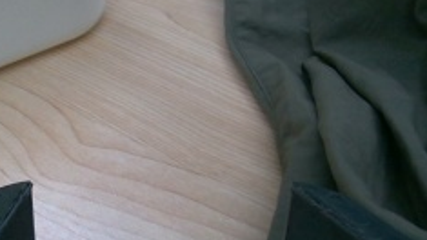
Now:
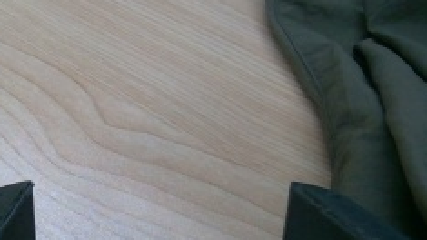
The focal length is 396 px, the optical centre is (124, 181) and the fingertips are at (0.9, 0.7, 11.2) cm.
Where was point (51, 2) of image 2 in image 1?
[33, 37]
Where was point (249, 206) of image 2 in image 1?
[207, 210]
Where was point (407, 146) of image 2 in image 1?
[334, 148]
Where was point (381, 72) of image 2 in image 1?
[317, 85]
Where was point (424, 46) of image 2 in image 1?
[355, 61]
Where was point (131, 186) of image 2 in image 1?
[103, 197]
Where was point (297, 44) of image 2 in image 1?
[251, 64]
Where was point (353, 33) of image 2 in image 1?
[301, 52]
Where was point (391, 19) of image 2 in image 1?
[332, 38]
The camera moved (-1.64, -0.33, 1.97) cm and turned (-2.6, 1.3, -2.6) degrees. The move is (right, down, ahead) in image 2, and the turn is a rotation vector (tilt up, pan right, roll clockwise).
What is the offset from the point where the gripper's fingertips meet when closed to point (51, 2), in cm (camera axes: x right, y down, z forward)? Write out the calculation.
In image 1: (33, 37)
Lens distortion: small
Corrected for the turn = (33, 37) rotated by (2.6, -1.3, 2.6) degrees = (29, 11)
Disparity in x = 29 − 51 = -22 px
Pixels from centre = 29 − 124 = -95 px
Depth = (focal length × move right − pixels from centre × move ahead) / disparity = (396 × (-1.64) − (-95) × 1.97) / (-22) = (-649.44 − (-187.15)) / (-22) = -462.29 / (-22) = 21.0 cm
Right of the camera = (x − centre x) × depth / focal length = (51 − 124) × 21.0 / 396 = -3.9 cm
Down from the camera = (y − centre y) × depth / focal length = (2 − 181) × 21.0 / 396 = -9.5 cm
Offset = (right, down, depth) − fingertips = (-3.9, -9.5, 21.0) − (0.9, 0.7, 11.2) = (-4.8, -10.2, 9.8) cm
Between the fingers? no
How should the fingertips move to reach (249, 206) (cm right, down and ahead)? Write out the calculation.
In image 1: (207, 210)
Lens distortion: small
Corrected for the turn = (207, 210) rotated by (2.6, -1.3, 2.6) degrees = (196, 195)
Disparity in x = 196 − 249 = -53 px
Pixels from centre = 196 − 124 = 72 px
Depth = (focal length × move right − pixels from centre × move ahead) / disparity = (396 × (-1.64) − 72 × 1.97) / (-53) = (-649.44 − 141.84) / (-53) = -791.28 / (-53) = 14.9 cm
Right of the camera = (x − centre x) × depth / focal length = (249 − 124) × 14.9 / 396 = 4.7 cm
Down from the camera = (y − centre y) × depth / focal length = (206 − 181) × 14.9 / 396 = 0.9 cm
Offset = (right, down, depth) − fingertips = (4.7, 0.9, 14.9) − (0.9, 0.7, 11.2) = (3.8, 0.2, 3.7) cm
Between the fingers? no
